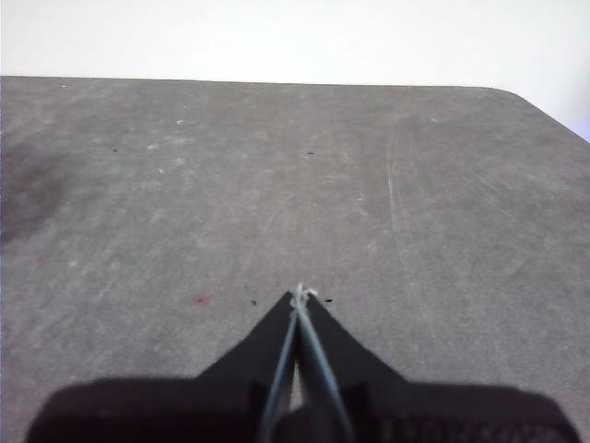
<question>For this image, determine the depth of the spot at pixel 356,430.</question>
<answer>0.065 meters or so.</answer>
<question>how far away is the spot at pixel 477,141 from the camera in this shot</question>
<answer>Approximately 0.544 meters.</answer>
<question>From where this photo was taken, how far away is the spot at pixel 466,326?</question>
<answer>0.281 meters or so.</answer>
<question>how far away is the spot at pixel 448,224 from the camera in this shot</question>
<answer>0.380 meters or so.</answer>
<question>Need depth of the spot at pixel 192,351 from the camera.</question>
<answer>Close to 0.253 meters.</answer>
<question>What depth does the camera see the spot at pixel 230,332 at?</question>
<answer>I'd estimate 0.266 meters.</answer>
<question>In the actual world, the spot at pixel 192,351 is how far from the spot at pixel 356,430?</question>
<answer>Just about 0.209 meters.</answer>
